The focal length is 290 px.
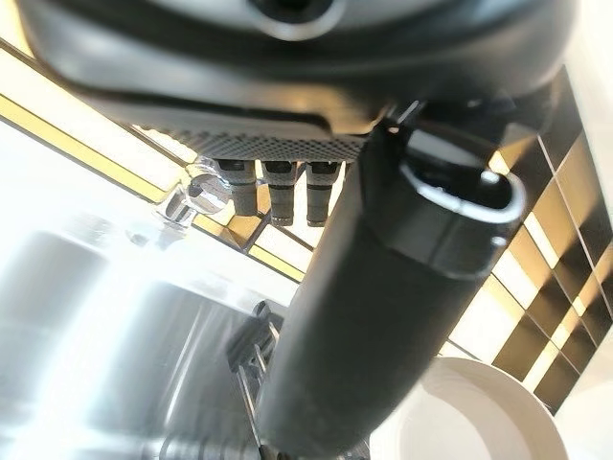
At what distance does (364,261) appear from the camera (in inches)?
2.49

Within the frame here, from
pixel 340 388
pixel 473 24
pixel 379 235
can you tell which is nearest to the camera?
pixel 473 24

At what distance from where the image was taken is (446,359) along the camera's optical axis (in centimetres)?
38.8

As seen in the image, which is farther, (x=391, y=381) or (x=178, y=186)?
(x=178, y=186)

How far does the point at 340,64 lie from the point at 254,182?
0.086m

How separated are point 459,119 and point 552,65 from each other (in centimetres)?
1.5

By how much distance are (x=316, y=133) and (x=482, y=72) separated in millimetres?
32

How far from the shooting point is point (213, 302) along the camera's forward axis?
12.14 inches

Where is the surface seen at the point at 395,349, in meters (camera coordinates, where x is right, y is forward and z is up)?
(0.018, 0.071, -0.026)

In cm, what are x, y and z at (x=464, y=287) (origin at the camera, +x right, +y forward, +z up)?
(3.0, 6.1, -0.9)

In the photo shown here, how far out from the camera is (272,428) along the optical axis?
0.352 feet

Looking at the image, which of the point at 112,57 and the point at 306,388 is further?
the point at 306,388

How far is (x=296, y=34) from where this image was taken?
0.141 ft

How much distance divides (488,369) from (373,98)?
1.368 ft

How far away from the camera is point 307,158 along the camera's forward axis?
0.265 feet

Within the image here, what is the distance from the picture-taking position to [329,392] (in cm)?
8.5

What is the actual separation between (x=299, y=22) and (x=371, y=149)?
0.027m

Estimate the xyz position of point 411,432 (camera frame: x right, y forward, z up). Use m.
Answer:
(0.111, 0.355, -0.231)

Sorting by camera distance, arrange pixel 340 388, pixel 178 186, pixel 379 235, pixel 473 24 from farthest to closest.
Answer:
pixel 178 186 → pixel 340 388 → pixel 379 235 → pixel 473 24

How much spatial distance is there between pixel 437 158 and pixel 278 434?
10.7 centimetres

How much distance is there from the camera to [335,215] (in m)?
0.071

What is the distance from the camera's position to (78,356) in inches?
10.93

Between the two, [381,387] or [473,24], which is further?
[381,387]
